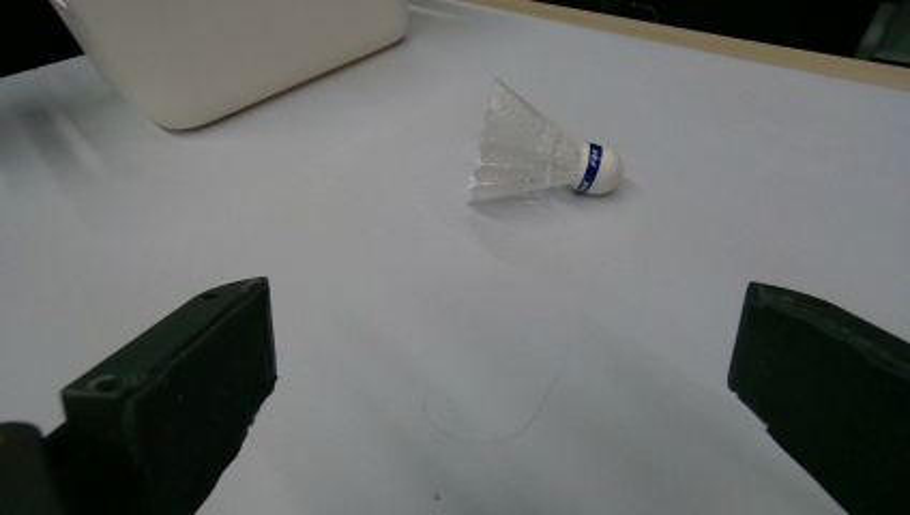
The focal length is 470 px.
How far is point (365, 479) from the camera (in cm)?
15.6
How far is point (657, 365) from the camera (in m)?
0.173
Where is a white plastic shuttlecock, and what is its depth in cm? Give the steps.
Position in the image: (533, 157)
Opposite edges: (482, 139), (620, 171)
Apparent size = √((620 - 482)² + (171 - 139)²) = 142 px
Real size ≈ 7.5 cm
Distance from the camera = focal length · real size / apparent size = 470 · 7.5 / 142 = 24.8 cm
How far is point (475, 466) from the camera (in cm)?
15.5
